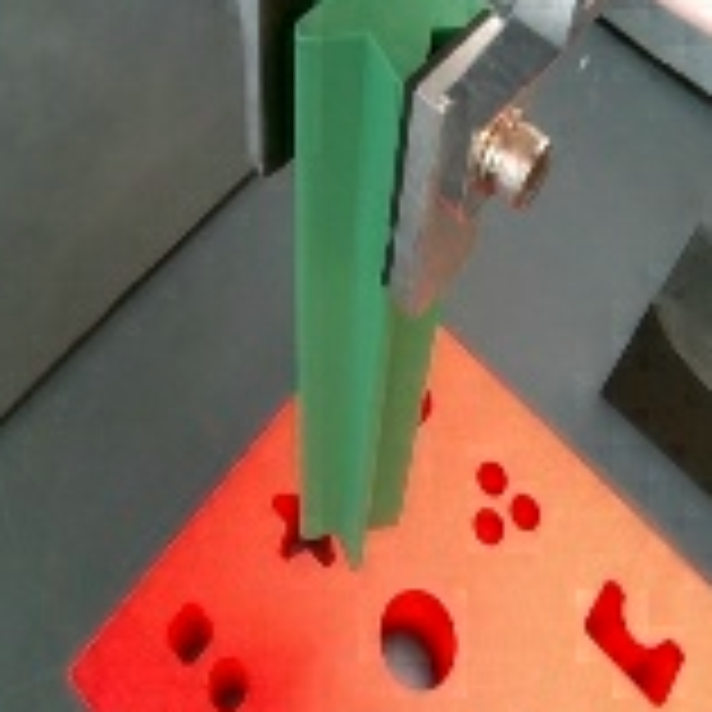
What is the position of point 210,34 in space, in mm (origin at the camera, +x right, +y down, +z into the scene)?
(-96, -160, 462)

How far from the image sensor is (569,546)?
0.355m

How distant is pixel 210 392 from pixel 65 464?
89mm

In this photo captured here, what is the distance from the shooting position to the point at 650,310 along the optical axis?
39.4 cm

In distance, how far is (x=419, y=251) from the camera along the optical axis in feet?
0.418

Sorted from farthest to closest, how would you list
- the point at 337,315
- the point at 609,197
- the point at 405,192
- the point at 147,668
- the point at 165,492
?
the point at 609,197 → the point at 165,492 → the point at 147,668 → the point at 337,315 → the point at 405,192

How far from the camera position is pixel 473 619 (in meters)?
0.335

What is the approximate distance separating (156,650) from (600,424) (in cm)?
27.8

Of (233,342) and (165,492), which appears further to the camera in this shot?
(233,342)

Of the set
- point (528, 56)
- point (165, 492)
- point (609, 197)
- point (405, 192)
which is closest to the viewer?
point (528, 56)

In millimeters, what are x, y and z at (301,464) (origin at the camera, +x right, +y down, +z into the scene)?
(-16, 23, 205)

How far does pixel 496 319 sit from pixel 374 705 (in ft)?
0.715

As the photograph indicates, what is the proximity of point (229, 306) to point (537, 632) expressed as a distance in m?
0.236

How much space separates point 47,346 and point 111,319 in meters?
0.042

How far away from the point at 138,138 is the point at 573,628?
0.326 m

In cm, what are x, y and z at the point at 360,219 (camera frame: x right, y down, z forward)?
(0.1, -2.1, 14.6)

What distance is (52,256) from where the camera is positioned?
0.412m

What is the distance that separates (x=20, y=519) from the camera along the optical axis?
383 millimetres

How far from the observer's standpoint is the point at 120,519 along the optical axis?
0.390m

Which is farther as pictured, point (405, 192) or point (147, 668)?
point (147, 668)

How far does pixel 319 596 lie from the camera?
33.3cm

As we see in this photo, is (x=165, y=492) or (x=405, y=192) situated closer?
(x=405, y=192)

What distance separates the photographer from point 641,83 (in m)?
0.571
